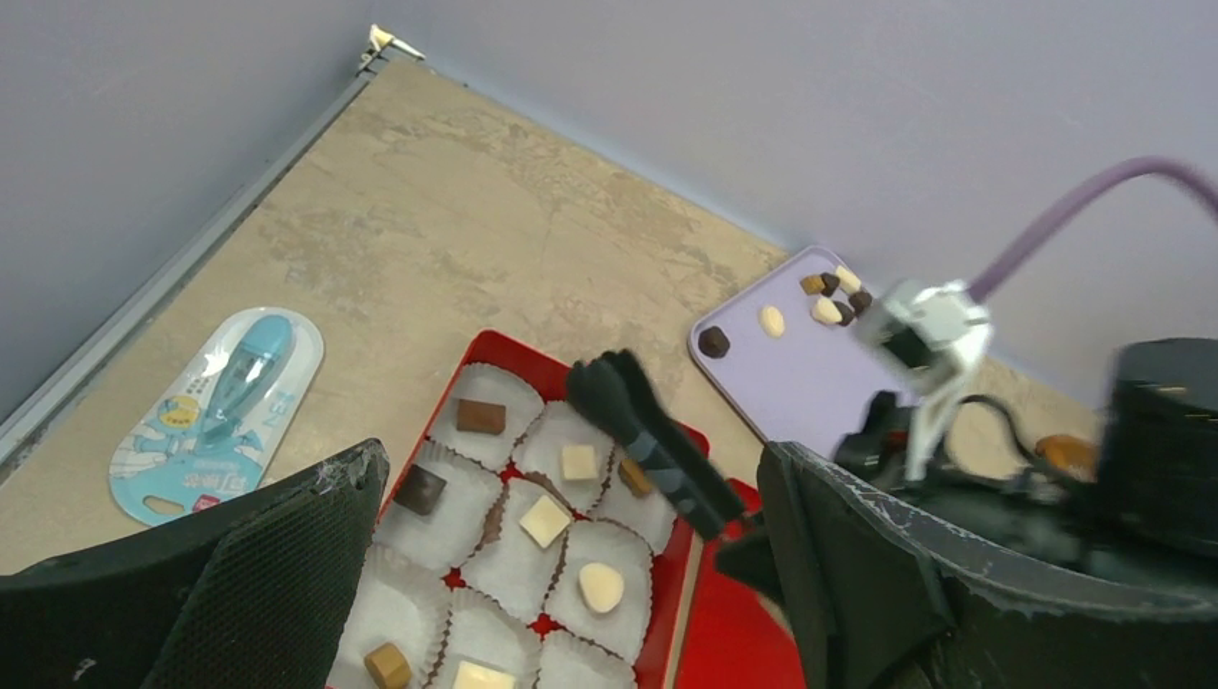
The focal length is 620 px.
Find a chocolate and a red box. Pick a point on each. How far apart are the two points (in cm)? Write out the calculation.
Chocolate: at (480, 415), depth ≈ 45.9 cm
Red box: at (496, 350), depth ≈ 47.4 cm
Difference in the image plane ≈ 4.9 cm
Depth difference = 47.4 − 45.9 = 1.5 cm
Straight-line distance = √(difference in the image plane² + depth difference²) = √(4.9² + 1.5²) = 5.1 cm
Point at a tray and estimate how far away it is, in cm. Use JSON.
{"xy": [800, 379], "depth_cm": 64.8}
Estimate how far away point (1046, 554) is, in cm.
22.4
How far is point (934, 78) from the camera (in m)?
0.596
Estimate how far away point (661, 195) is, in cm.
72.3
